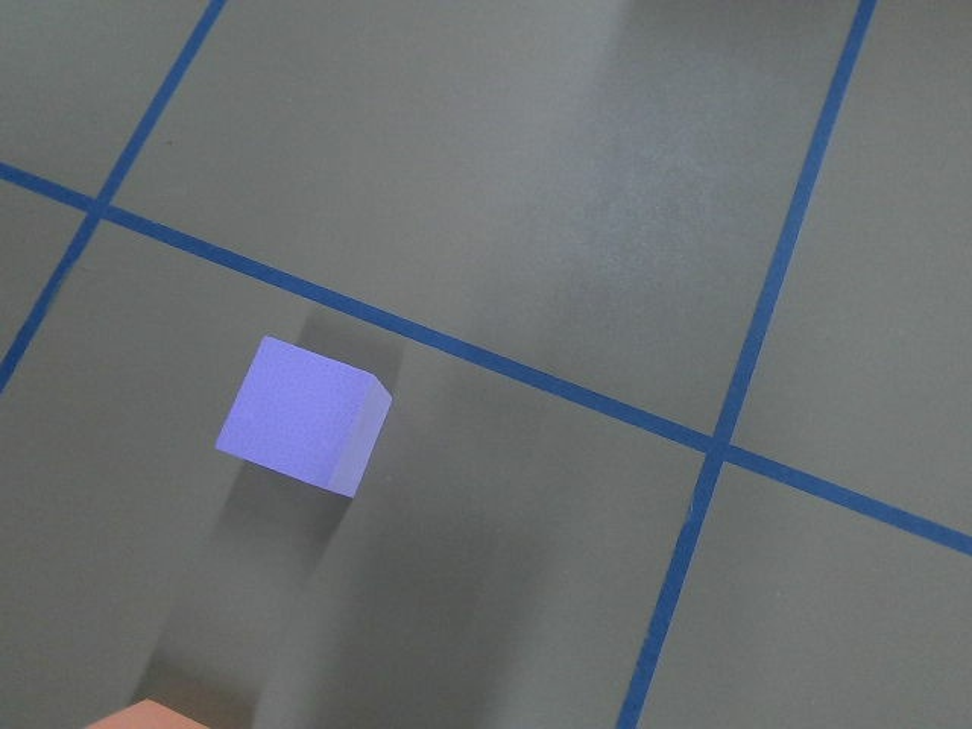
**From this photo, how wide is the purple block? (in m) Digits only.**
0.077

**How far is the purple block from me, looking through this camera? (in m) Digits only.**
0.348

